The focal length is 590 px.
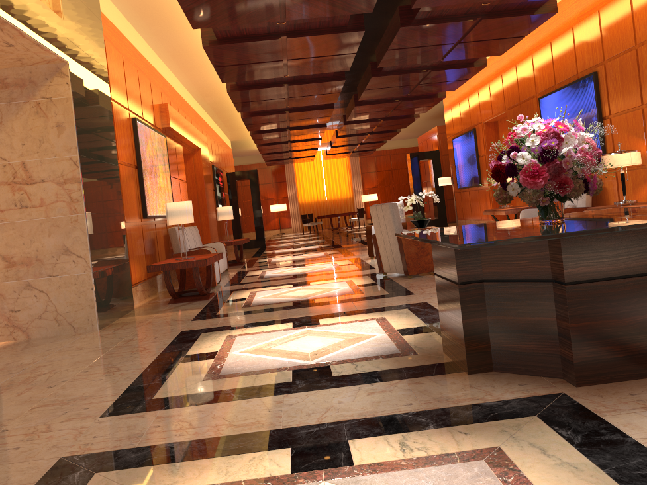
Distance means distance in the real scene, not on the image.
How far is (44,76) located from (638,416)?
5.84 metres

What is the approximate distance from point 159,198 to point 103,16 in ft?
9.53

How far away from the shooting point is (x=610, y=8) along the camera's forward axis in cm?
816

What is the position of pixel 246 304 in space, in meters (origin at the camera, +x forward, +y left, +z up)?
(6.65, 0.87, -0.70)

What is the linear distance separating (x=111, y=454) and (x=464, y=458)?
4.97 ft

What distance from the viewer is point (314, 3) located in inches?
255

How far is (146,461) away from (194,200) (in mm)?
11631

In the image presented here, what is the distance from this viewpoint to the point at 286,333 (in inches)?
189

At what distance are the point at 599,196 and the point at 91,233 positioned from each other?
741 cm

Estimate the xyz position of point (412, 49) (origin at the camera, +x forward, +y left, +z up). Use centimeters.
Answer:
(896, -138, 298)

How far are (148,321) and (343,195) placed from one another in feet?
80.3

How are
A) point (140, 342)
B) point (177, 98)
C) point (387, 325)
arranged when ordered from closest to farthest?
1. point (387, 325)
2. point (140, 342)
3. point (177, 98)

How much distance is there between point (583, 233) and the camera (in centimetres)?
262

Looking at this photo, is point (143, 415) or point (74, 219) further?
point (74, 219)

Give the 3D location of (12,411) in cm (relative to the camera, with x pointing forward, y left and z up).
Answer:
(344, 180, -98)

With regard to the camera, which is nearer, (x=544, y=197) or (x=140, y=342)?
(x=544, y=197)

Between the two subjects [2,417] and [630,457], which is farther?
[2,417]

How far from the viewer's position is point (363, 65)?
13.2 meters

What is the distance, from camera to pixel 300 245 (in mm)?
17299

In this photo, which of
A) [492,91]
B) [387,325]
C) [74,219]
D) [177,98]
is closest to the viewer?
[387,325]

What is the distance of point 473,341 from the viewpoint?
3.17 meters

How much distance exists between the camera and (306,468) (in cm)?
226

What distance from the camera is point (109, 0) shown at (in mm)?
7917
